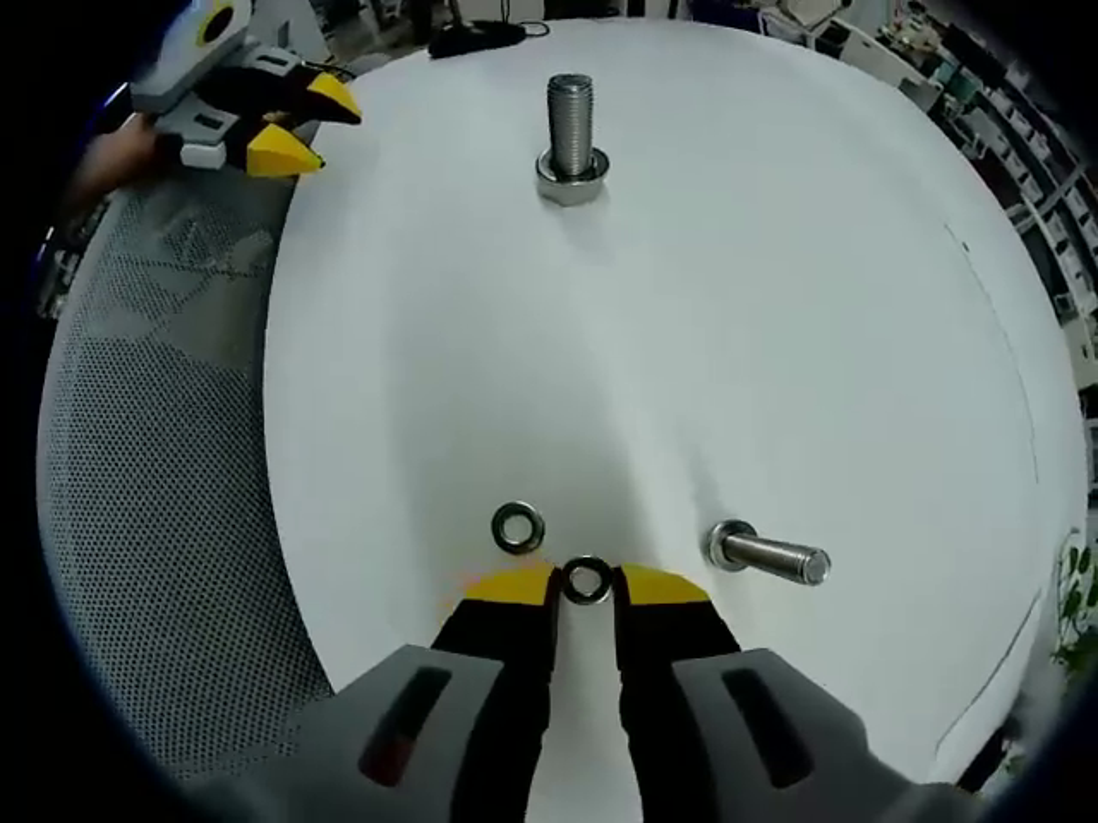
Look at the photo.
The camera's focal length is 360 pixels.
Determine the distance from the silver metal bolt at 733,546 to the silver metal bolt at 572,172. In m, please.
0.175

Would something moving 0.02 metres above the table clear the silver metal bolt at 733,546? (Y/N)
N

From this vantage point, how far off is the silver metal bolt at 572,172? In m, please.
0.147

